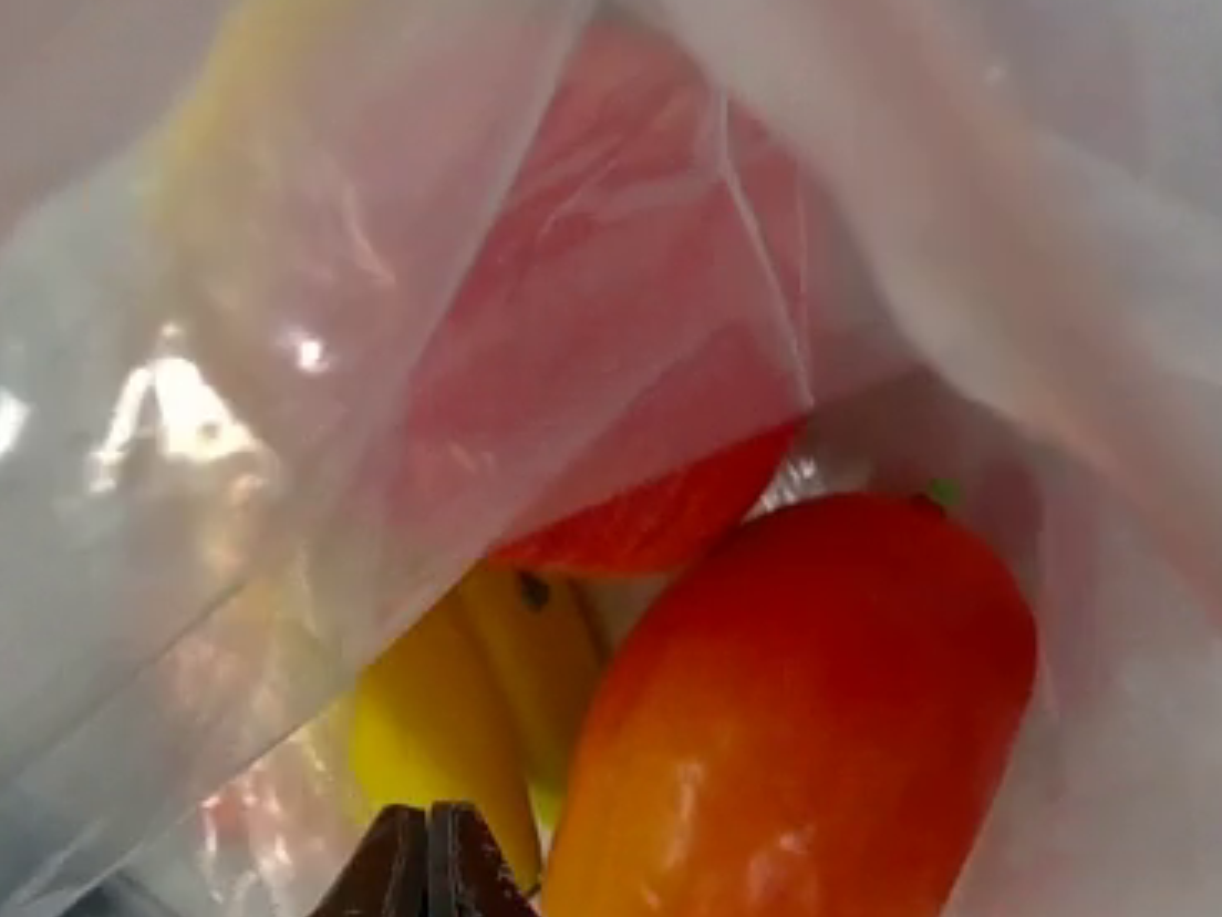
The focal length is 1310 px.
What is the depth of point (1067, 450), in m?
0.18
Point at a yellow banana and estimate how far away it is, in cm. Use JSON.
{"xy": [532, 622], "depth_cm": 22.4}
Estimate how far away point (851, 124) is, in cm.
18.9
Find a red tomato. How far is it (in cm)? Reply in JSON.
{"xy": [798, 735], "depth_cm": 18.0}
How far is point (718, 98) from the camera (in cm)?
19.8
